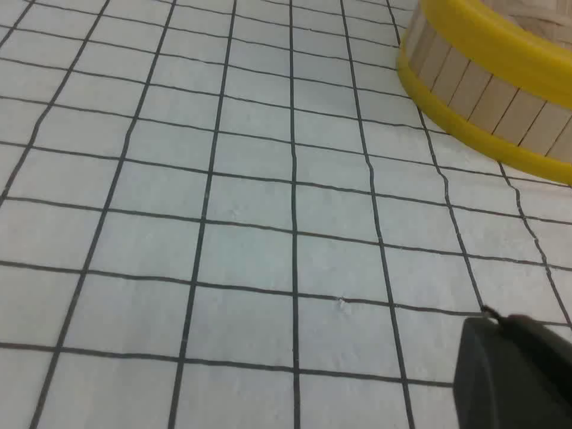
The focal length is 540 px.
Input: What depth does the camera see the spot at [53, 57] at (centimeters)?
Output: 33.9 centimeters.
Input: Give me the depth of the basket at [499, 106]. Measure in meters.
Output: 0.344 meters.
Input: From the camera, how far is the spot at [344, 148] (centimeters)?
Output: 33.7 centimeters.
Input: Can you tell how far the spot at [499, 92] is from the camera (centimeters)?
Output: 34.0 centimeters.
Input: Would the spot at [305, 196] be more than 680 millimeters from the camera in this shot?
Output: No.
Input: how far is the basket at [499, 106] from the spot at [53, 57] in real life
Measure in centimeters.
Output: 28.3 centimeters.
